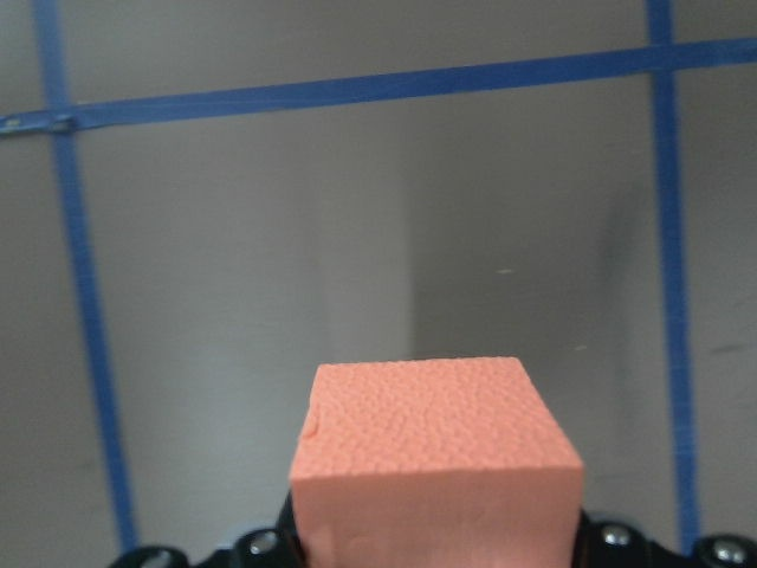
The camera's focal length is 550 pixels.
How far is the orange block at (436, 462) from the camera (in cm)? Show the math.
Real size: about 5.9 cm
Edge pixels: (293, 462), (580, 462)
Size in pixels = 580 - 293 = 287 px
Depth = focal length * real size / size in pixels = 550 * 5.9 / 287 = 11.3 cm
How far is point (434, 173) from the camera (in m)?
0.221
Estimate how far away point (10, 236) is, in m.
0.230
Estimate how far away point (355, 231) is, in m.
0.225
